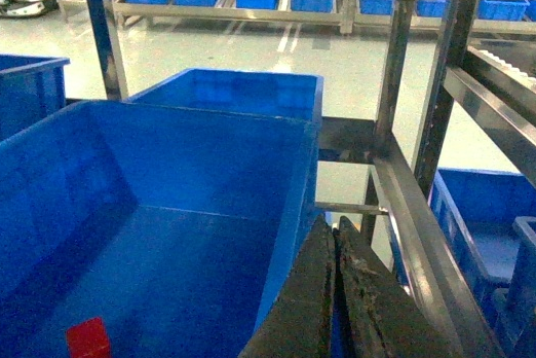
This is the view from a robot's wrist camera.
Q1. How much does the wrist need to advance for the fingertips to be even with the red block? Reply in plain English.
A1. Around 138 mm to go.

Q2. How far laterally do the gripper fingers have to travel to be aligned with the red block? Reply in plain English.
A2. Maybe 190 mm left.

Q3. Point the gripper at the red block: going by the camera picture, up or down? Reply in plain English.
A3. Should be down.

